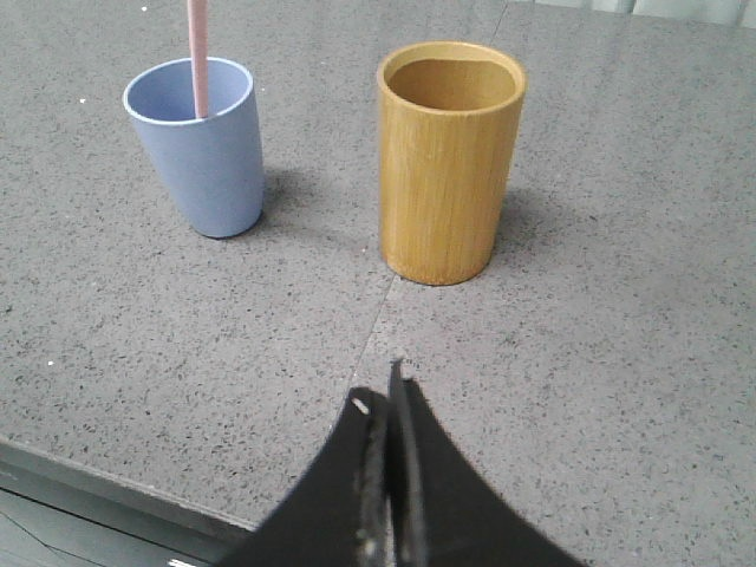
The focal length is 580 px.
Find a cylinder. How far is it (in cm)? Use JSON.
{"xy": [450, 161], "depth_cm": 31.5}
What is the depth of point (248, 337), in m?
0.364
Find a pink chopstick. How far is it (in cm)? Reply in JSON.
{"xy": [197, 53], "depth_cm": 29.5}
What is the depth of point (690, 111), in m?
0.525
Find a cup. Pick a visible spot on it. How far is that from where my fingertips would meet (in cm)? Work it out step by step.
Where the fingertips would meet: pixel (389, 429), depth ≈ 11.7 cm
Cup: pixel (201, 148), depth ≈ 35.2 cm
Forward = object depth - fingertip depth = 35.2 - 11.7 = 23.5 cm
Right of the fingertips ≈ -10.7 cm
Down from the fingertips ≈ -10.5 cm
Total distance = sqrt(forward^2 + right^2 + down^2) = sqrt(23.5^2 + (-10.7)^2 + (-10.5)^2) = 27.9 cm
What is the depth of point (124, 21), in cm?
66.8
